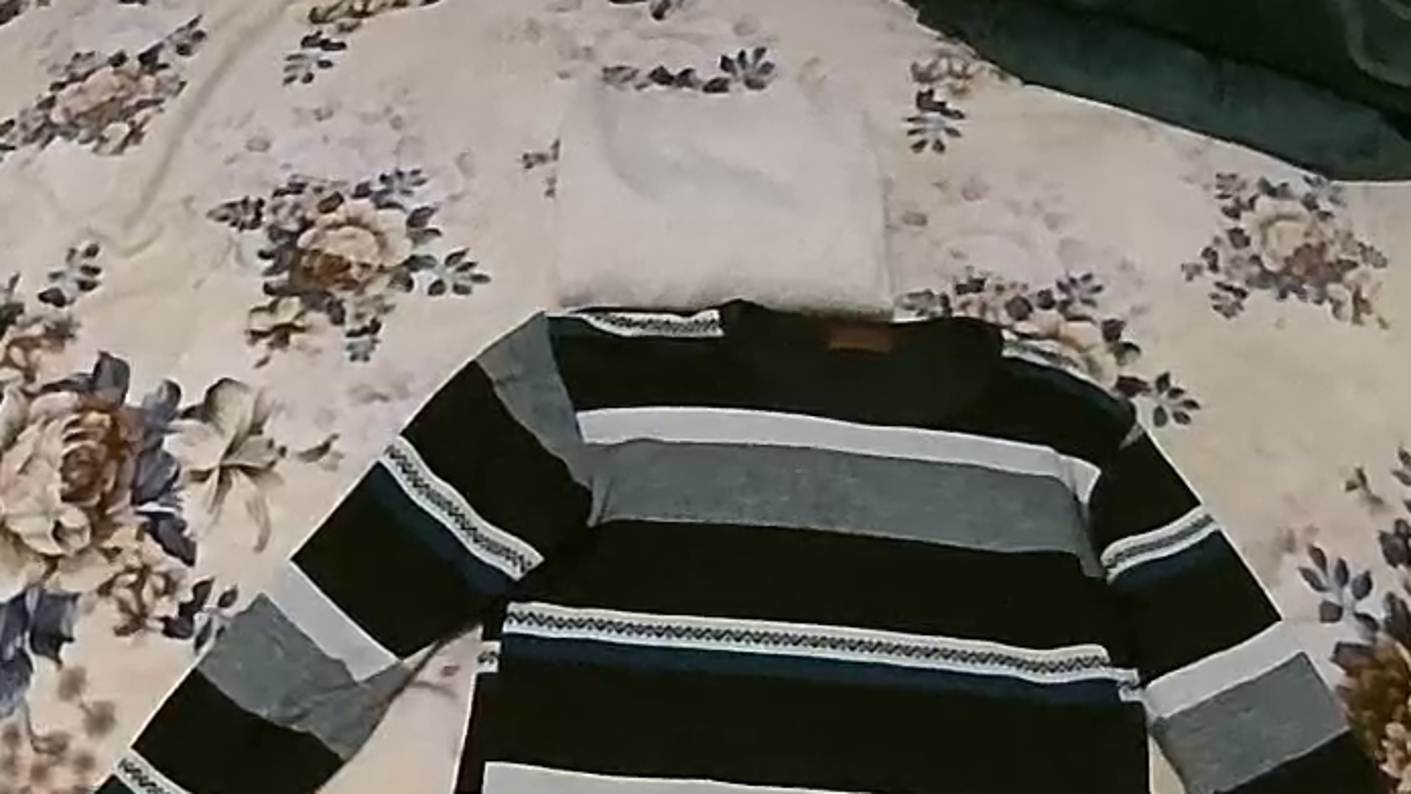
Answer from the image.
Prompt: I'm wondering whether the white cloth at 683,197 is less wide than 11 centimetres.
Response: no

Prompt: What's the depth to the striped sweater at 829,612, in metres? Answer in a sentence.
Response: In camera coordinates, the striped sweater at 829,612 has a depth of 0.79 metres.

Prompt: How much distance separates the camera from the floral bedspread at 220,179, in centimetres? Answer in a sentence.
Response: Seen from the camera, the floral bedspread at 220,179 lies at a depth of 102 centimetres.

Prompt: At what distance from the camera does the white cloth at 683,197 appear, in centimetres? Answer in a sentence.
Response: The estimated depth of the white cloth at 683,197 from the camera is 94 centimetres.

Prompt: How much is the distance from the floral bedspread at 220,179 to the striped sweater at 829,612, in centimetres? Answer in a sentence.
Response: distance from the floral bedspread at 220,179 to the striped sweater at 829,612 is roughly 63 centimetres

